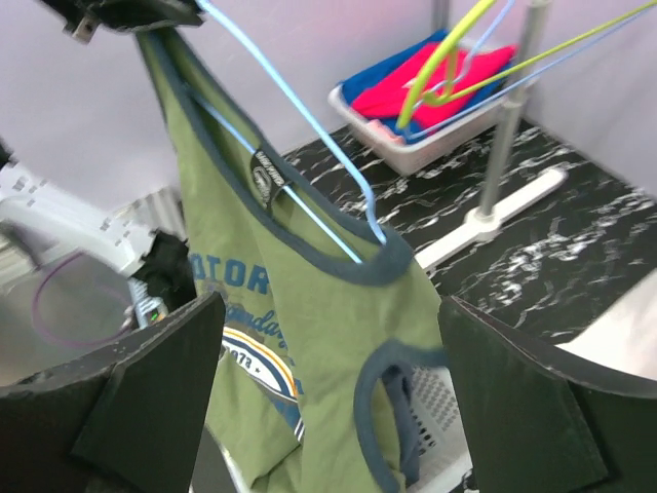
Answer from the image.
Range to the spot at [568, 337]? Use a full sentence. The camera sees the spot at [568, 337] at a depth of 57.2 centimetres.
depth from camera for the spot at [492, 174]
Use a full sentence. The z-distance from the camera to the spot at [492, 174] is 59.1 centimetres.
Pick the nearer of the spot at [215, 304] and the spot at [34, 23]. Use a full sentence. Of the spot at [34, 23] and the spot at [215, 304], the one nearer the lens is the spot at [215, 304].
